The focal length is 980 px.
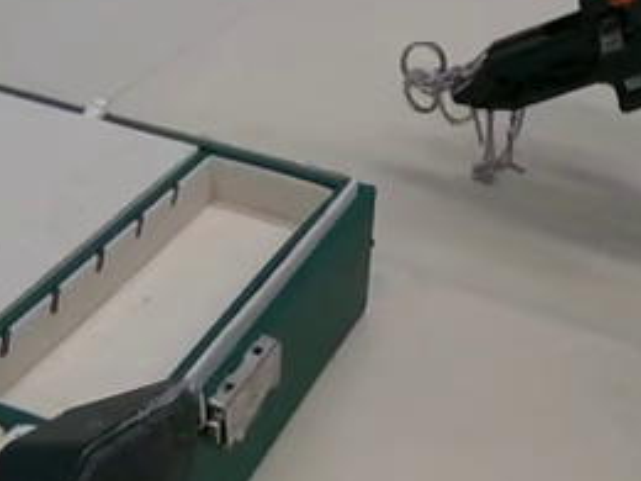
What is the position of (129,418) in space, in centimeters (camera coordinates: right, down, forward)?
(-1.6, 1.5, 8.6)

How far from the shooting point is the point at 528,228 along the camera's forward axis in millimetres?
432

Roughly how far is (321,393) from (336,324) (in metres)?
0.026

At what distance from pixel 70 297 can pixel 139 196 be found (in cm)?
4.9

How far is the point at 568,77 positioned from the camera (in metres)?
0.403

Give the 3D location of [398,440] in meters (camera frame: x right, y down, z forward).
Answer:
(0.027, 0.068, 0.328)

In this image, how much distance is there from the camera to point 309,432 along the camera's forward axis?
332 mm

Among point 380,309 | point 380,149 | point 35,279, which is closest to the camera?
point 35,279

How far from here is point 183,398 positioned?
0.097 m

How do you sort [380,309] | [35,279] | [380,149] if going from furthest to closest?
[380,149]
[380,309]
[35,279]

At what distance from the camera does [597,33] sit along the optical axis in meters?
0.385

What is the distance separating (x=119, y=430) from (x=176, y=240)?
269 mm

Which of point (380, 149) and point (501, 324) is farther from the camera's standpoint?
point (380, 149)

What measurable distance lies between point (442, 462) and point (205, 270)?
4.02 inches

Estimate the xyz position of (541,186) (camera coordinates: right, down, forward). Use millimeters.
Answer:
(106, -26, 461)

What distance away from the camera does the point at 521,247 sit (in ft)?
1.377

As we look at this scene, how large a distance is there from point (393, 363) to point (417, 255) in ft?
0.221

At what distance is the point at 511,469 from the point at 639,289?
0.122 metres

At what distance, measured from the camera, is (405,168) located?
47.1 centimetres

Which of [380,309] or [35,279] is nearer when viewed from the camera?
[35,279]

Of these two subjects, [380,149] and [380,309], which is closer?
[380,309]

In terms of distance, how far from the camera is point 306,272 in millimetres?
312

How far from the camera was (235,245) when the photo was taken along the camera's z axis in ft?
1.133
